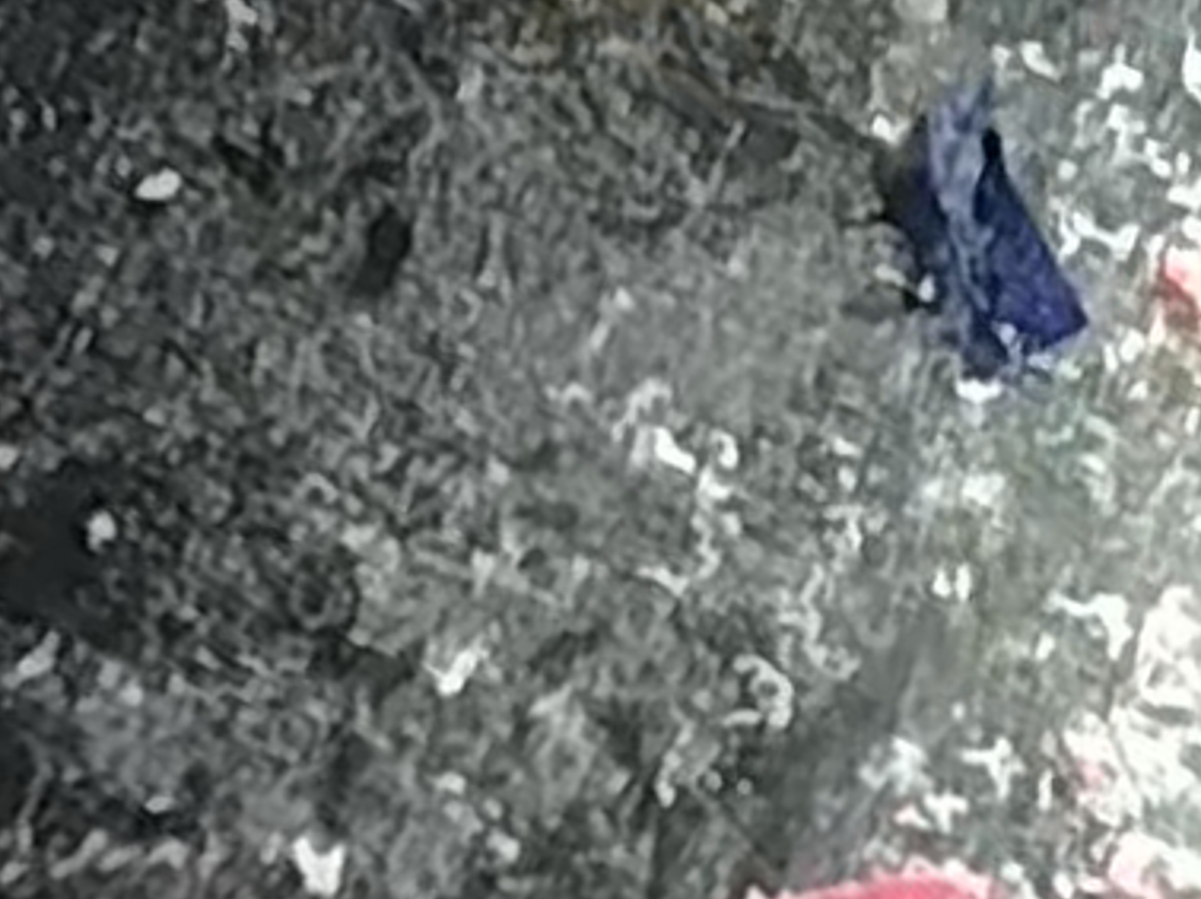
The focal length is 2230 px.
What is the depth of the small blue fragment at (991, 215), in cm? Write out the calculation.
Opposite edges: (923, 114), (1037, 368)
Real size ≈ 4.1 cm
Size in pixels = √((1037 − 923)² + (368 − 114)²) = 278 px
Distance = focal length × real size ÷ size in pixels = 2230 × 4.1 ÷ 278 = 32.9 cm
